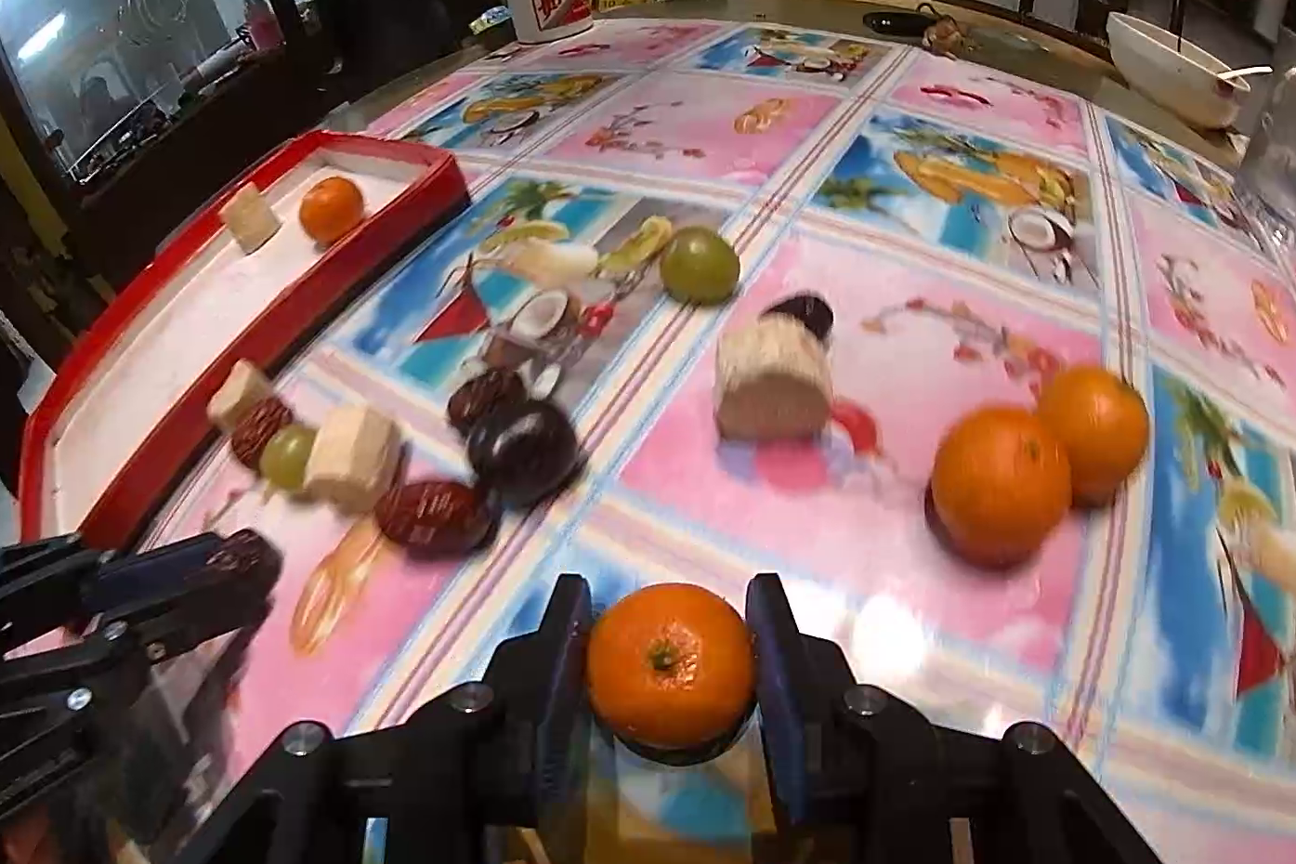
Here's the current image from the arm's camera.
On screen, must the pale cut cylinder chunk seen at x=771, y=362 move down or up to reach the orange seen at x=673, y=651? Down.
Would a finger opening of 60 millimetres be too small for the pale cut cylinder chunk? Nope.
